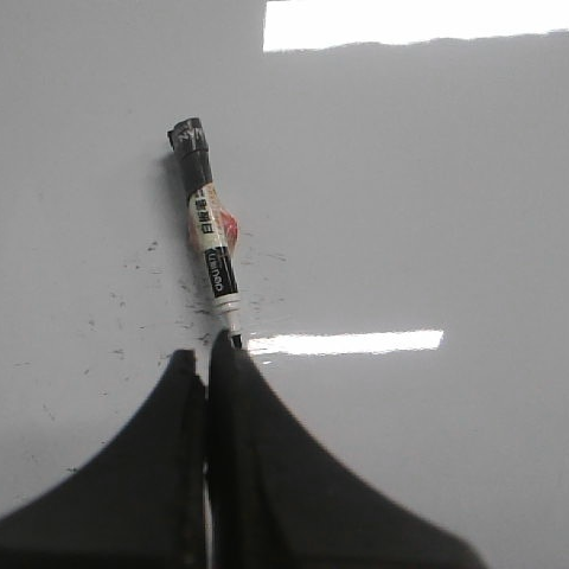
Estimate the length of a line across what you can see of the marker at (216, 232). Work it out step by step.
Real size ≈ 2.8 cm
Endpoints: (191, 239), (236, 227)
Size in the image = √((236 - 191)² + (239 - 227)²) = 47 px
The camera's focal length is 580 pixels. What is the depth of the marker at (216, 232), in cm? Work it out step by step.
Distance from the camera = focal length · real size / size in the image = 580 · 2.8 / 47 = 34.6 cm
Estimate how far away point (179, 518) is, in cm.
6.3
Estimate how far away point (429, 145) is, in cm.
37.1
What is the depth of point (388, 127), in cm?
37.4
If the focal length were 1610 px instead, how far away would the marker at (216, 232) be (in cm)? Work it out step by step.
Distance from the camera = focal length · real size / size in the image = 1610 · 2.8 / 47 = 95.9 cm
